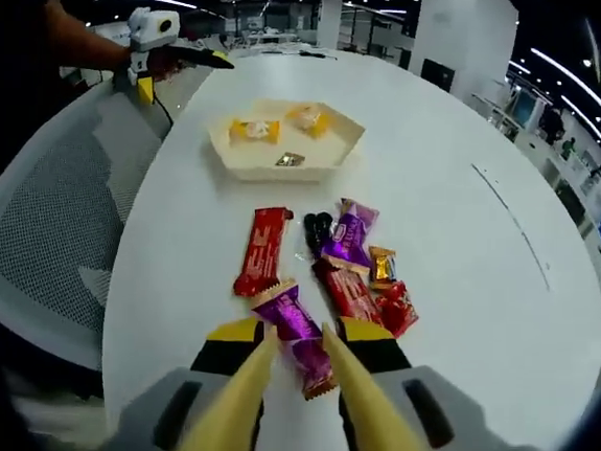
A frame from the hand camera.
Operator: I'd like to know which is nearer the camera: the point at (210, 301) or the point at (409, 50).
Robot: the point at (210, 301)
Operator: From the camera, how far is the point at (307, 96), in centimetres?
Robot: about 44.7 cm
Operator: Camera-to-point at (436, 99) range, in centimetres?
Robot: about 65.0 cm
